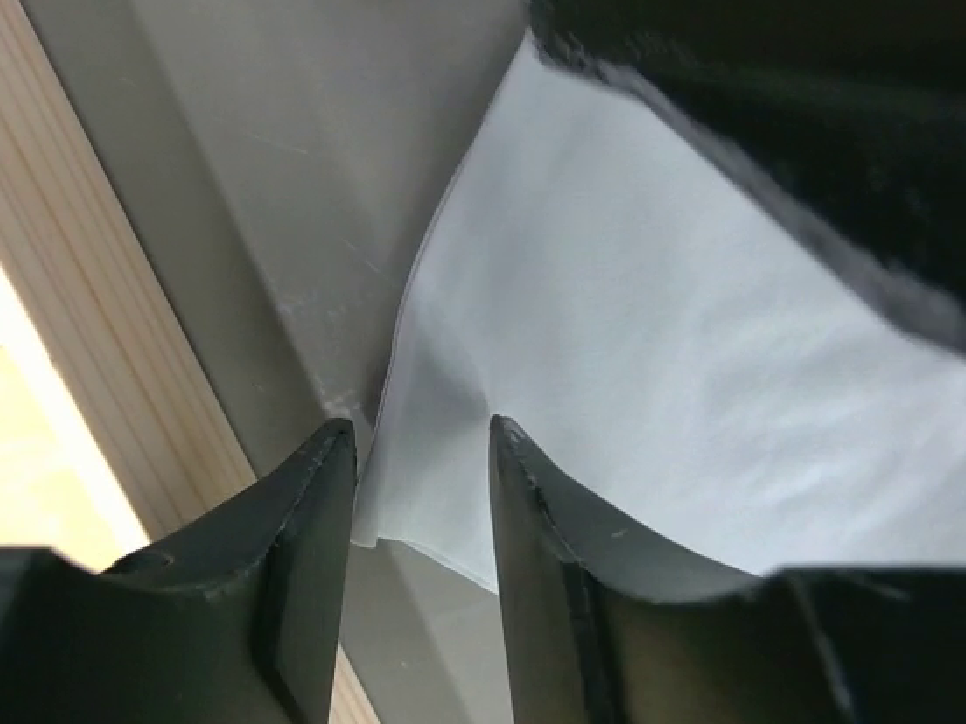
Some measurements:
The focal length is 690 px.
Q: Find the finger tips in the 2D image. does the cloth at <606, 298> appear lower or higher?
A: higher
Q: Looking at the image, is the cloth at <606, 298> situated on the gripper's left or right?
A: right
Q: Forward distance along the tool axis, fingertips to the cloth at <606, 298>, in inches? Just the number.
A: 1.0
